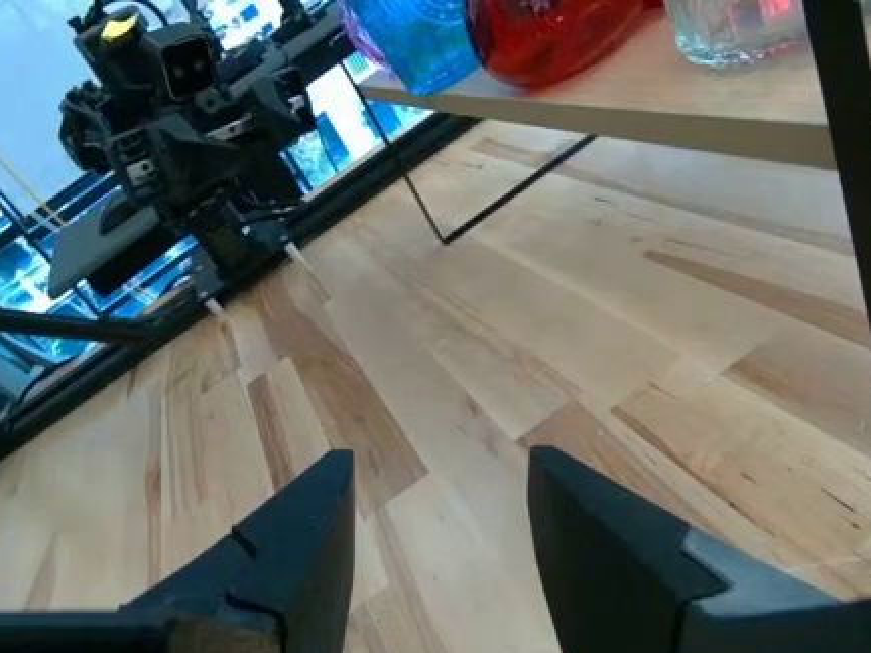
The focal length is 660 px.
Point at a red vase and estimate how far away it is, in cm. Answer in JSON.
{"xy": [541, 39], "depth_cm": 24.0}
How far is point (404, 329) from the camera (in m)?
0.48
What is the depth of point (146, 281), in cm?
107.1
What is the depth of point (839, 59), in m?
0.13
